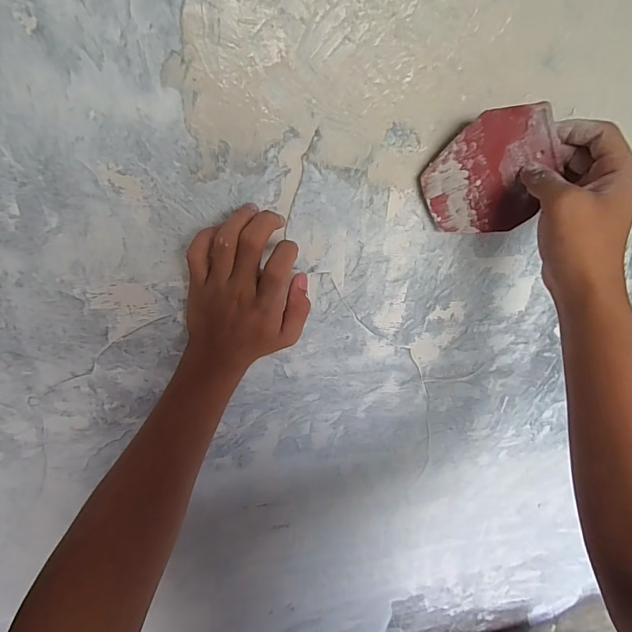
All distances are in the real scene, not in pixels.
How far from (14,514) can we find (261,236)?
1.337 ft

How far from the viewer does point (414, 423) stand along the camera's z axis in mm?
484

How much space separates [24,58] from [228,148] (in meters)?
0.131

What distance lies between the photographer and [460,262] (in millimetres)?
388

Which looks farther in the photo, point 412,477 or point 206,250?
point 412,477

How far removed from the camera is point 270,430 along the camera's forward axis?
443mm

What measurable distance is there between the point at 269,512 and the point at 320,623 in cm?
33.6

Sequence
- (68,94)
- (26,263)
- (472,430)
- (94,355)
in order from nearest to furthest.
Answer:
1. (68,94)
2. (26,263)
3. (94,355)
4. (472,430)

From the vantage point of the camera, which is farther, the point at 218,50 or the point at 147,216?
the point at 147,216

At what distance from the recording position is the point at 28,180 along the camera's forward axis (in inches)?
10.93

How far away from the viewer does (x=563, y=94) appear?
0.327 m

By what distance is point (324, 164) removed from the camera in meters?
0.315

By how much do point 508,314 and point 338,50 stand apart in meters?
0.311

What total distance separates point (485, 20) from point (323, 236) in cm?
19.7

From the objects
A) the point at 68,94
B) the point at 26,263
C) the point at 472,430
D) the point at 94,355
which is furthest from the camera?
the point at 472,430

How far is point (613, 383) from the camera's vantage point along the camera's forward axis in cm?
27.3

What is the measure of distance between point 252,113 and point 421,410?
0.367 meters

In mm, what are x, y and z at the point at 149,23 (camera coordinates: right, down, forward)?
(-107, -186, 251)

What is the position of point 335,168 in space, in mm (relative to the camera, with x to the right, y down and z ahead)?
(16, -120, 318)

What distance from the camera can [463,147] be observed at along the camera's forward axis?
1.011ft

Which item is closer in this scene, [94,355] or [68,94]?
[68,94]

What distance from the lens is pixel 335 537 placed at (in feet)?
1.896

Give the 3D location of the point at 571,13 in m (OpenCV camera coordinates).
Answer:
(0.194, -0.230, 0.299)
